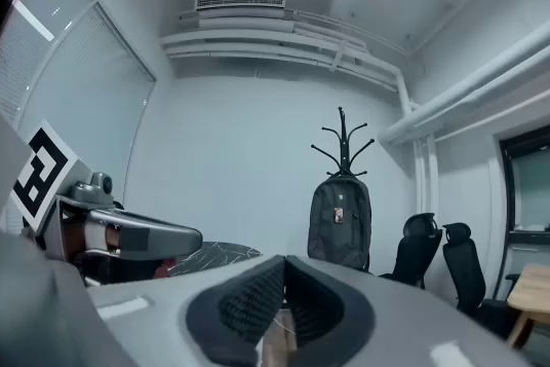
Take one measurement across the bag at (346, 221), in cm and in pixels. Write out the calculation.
Physical size: about 29.7 cm
Edges: (310, 219), (371, 224)
Size in the image = sqrt((371 - 310)^2 + (224 - 219)^2) = 61 px
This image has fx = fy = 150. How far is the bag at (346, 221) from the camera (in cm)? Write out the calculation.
Distance = focal length * physical size / size in the image = 150 * 29.7 / 61 = 73.0 cm
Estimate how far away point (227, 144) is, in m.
1.530
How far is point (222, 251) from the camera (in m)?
1.174
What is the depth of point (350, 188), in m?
0.751
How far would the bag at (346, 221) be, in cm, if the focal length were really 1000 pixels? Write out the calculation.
Distance = focal length * physical size / size in the image = 1000 * 29.7 / 61 = 486.9 cm
